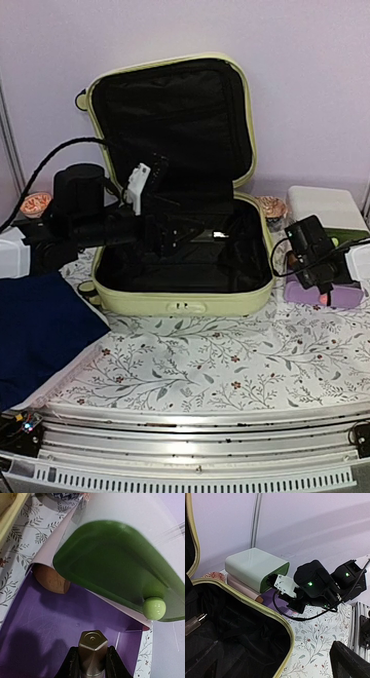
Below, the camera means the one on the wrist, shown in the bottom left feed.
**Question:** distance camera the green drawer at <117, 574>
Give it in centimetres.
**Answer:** The distance between the lens and the green drawer at <117, 574> is 9cm.

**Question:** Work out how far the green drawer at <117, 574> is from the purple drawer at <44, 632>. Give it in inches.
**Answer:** The straight-line distance between the green drawer at <117, 574> and the purple drawer at <44, 632> is 5in.

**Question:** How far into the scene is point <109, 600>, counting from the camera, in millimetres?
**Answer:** The range from the camera to point <109, 600> is 130mm.

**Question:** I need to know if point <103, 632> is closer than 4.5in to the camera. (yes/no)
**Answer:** no

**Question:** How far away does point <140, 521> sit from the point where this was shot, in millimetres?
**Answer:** Point <140, 521> has a depth from the camera of 65mm.

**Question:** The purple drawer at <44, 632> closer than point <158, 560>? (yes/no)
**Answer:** no

